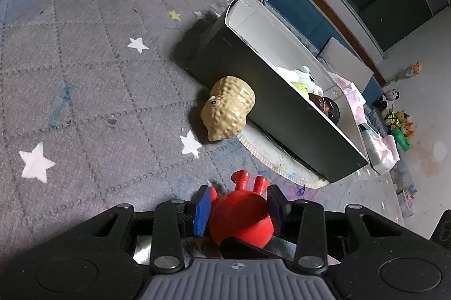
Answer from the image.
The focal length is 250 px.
How wide does the hand have to open to take the beige peanut-shaped toy near (223, 115) in cm? Digits only.
4.0
Pick the farther one: the box near (234, 48) or the white plush toy near (302, 76).
white plush toy
